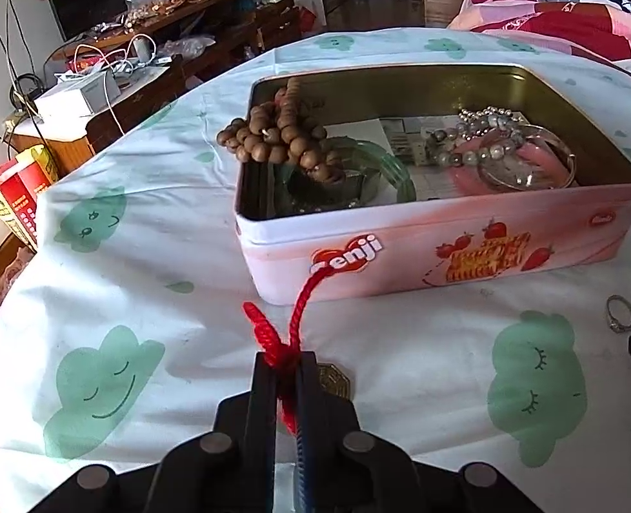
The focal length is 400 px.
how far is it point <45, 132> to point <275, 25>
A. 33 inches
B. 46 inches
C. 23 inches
B
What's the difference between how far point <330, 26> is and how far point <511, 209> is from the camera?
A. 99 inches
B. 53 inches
A
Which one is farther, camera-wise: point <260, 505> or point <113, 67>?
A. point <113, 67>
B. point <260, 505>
A
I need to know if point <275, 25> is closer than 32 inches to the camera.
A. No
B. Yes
A
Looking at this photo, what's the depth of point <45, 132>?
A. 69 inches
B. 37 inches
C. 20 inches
B
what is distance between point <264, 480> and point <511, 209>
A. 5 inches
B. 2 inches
A
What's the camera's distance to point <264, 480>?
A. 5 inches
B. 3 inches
B
